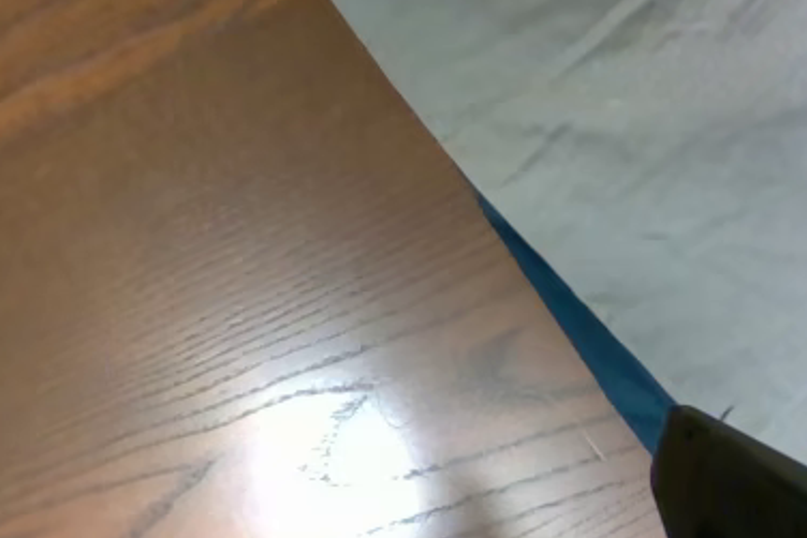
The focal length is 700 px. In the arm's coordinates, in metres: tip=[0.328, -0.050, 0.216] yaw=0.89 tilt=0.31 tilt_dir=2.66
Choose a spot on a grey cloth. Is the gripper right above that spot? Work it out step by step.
Grey cloth: pixel (670, 11)
Going straight down, the gripper lands at: (338, 226)
Error right in the image ≈ 0.139 m
Error up in the image ≈ 0.096 m
Image right, in the arm's axes = (cos(yaw), sin(yaw)) = (cos(0.89), sin(0.89)) = (0.629, 0.777)
Image up, in the arm's axes = (-sin(yaw), cos(yaw)) = (-0.777, 0.629)
Move = error right * image right + error up * image up = 0.139 * (0.629, 0.777) + 0.096 * (-0.777, 0.629) = (0.013, 0.168) m
Target = tip + move = (0.328, -0.050) + (0.013, 0.168) = (0.341, 0.118) m
Length of the move = sqrt(0.013^2 + 0.168^2) = 0.169 m
Lined up (within 0.02 m)? 0.169 >= 0.02, so no
